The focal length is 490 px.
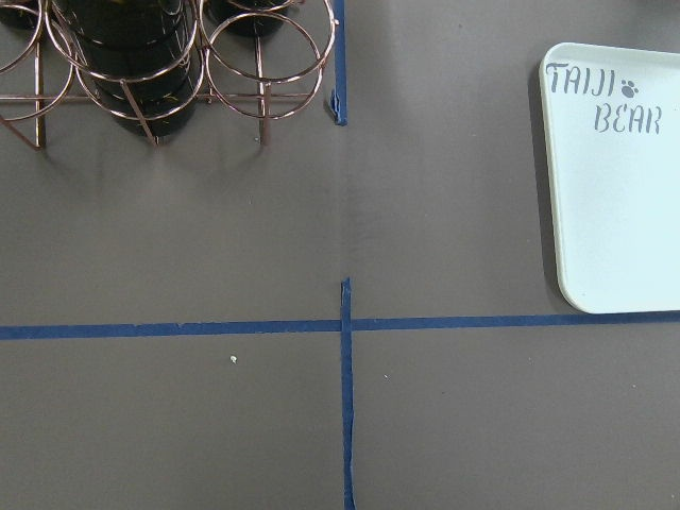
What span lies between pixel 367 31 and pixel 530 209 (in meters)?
0.225

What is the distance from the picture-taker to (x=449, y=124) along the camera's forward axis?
1.506 feet

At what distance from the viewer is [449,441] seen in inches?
16.59

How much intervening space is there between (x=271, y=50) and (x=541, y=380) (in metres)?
0.380

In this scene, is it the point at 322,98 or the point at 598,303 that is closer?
the point at 322,98

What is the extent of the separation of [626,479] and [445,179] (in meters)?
0.321

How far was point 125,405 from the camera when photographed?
37.4 centimetres

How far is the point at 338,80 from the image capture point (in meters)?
0.442

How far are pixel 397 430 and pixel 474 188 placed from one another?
8.89 inches

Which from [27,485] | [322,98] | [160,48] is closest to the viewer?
[160,48]

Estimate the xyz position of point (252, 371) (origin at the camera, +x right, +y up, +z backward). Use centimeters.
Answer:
(-7.1, -9.1, -39.6)

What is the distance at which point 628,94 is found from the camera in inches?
19.86

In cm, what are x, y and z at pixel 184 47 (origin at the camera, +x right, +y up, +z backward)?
(-9.8, 13.2, -30.9)

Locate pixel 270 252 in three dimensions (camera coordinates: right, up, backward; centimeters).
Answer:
(-5.8, 0.5, -41.1)

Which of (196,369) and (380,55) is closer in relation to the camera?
(196,369)

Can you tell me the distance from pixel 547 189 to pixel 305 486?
0.343 metres

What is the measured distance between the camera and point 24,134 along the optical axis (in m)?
0.382

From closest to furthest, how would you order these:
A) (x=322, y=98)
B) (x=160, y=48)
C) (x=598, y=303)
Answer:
(x=160, y=48), (x=322, y=98), (x=598, y=303)

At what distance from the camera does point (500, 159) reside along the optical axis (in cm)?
46.5

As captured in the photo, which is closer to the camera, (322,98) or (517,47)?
(322,98)

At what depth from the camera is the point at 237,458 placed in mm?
385

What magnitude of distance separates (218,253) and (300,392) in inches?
5.16

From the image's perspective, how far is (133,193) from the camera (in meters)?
0.394
